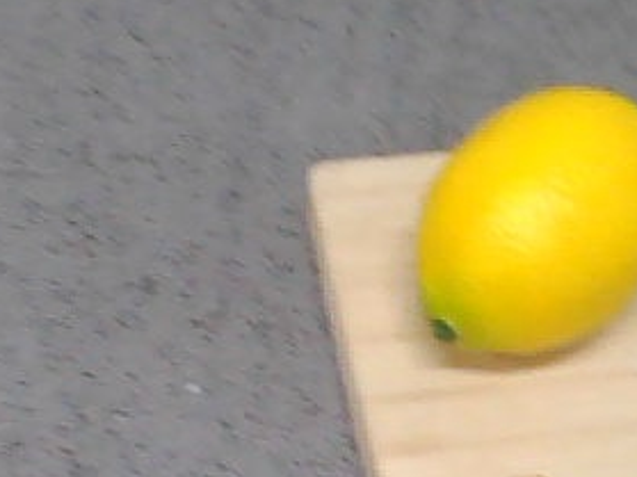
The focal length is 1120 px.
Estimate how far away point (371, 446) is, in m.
0.315
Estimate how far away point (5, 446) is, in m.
0.331
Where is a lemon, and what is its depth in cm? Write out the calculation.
Location: (551, 215)
Edge pixels: (552, 87), (552, 350)
Size in pixels = 350 − 87 = 263 px
Physical size ≈ 7.2 cm
Distance = focal length × physical size ÷ size in pixels = 1120 × 7.2 ÷ 263 = 30.7 cm
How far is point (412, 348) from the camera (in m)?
0.336
